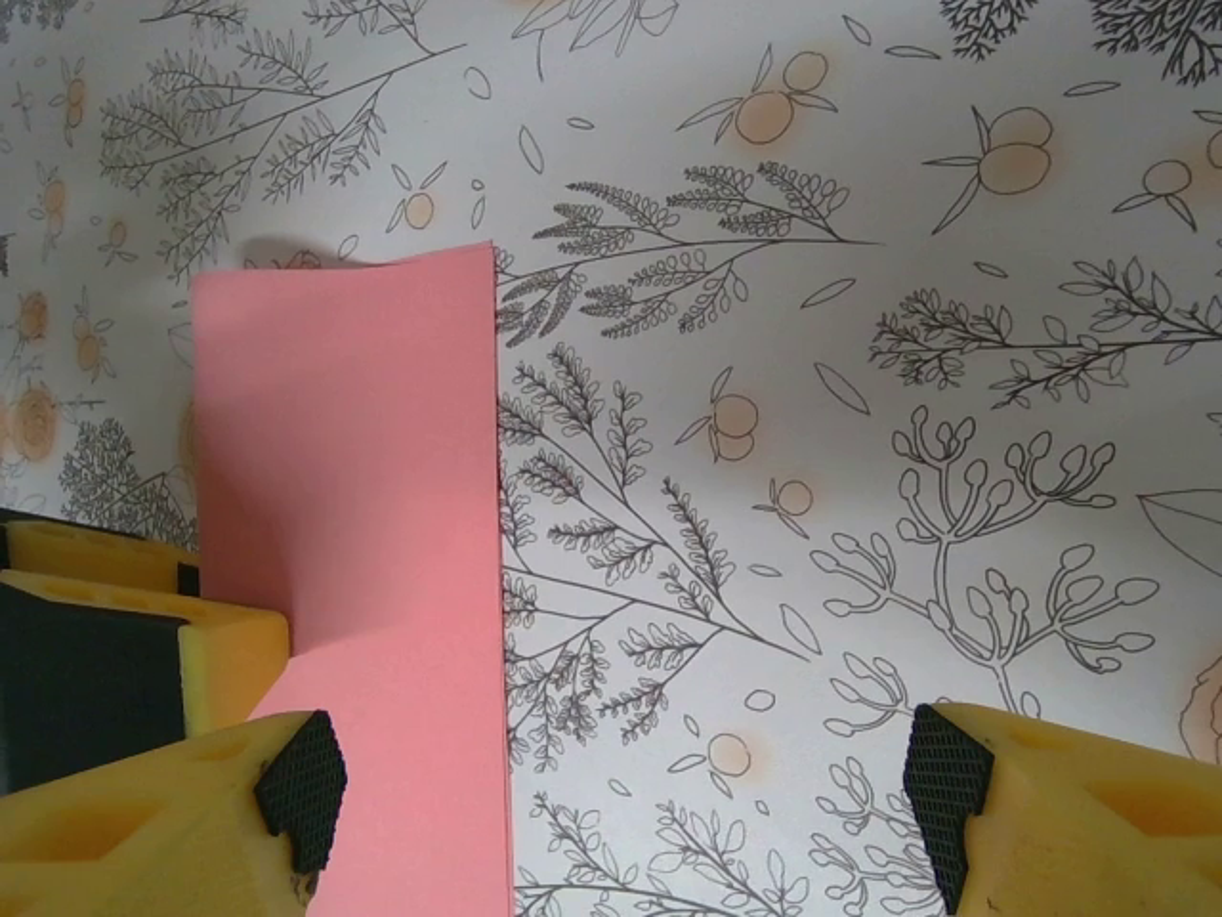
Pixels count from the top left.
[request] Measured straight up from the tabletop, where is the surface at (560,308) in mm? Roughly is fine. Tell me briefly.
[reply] The surface at (560,308) is 0 mm above the tabletop.
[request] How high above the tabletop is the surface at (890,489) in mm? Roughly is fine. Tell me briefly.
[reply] Measured up from the tabletop, the surface at (890,489) is at 0 mm.
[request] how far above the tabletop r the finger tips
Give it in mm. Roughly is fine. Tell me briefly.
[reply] To bring its tips level with the tabletop, the hand must descend 63 mm.
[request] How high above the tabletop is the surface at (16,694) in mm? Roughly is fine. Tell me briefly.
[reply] The surface at (16,694) is 74 mm above the tabletop.
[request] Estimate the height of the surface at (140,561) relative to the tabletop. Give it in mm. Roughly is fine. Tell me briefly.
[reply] Relative to the tabletop, the height of the surface at (140,561) is 26 mm.
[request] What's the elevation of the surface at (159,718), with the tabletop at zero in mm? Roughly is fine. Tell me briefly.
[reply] Measured up from the tabletop, the surface at (159,718) is at 52 mm.
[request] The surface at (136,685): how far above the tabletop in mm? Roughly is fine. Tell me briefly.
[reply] The surface at (136,685) is 56 mm above the tabletop.
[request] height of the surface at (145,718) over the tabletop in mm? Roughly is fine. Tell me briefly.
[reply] Measured up from the tabletop, the surface at (145,718) is at 55 mm.
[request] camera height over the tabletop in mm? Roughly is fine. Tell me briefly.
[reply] The camera is 147 mm above the tabletop.
